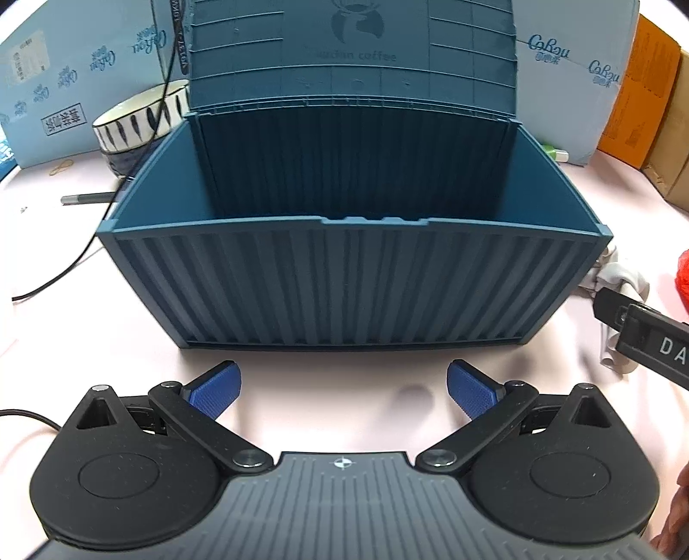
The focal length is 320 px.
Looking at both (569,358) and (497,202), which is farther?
(497,202)

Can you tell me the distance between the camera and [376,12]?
138mm

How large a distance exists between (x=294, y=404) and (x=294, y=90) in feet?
0.573

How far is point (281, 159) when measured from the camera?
193 mm

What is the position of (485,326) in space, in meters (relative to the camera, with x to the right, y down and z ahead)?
(0.075, 0.020, 0.159)

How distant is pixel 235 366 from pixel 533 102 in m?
0.385

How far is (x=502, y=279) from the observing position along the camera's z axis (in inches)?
4.98

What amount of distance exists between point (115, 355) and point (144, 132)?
0.639 ft

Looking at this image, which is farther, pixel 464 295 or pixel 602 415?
pixel 464 295

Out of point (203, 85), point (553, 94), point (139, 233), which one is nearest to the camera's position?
point (139, 233)

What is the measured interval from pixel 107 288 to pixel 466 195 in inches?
10.89

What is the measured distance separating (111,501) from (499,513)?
0.229 ft

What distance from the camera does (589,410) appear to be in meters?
0.072

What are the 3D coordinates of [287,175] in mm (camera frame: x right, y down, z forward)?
(-37, -75, 202)

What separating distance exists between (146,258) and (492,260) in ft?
0.449

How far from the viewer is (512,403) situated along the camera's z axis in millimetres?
79

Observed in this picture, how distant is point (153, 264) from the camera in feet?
0.373

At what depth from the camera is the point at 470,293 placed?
13.4cm

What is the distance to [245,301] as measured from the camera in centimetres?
13.5

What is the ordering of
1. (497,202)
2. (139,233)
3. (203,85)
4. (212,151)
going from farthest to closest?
(497,202) → (212,151) → (203,85) → (139,233)

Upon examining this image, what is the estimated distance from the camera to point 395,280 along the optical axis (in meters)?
0.126

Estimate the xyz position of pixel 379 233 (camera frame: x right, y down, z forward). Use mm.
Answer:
(12, -18, 106)
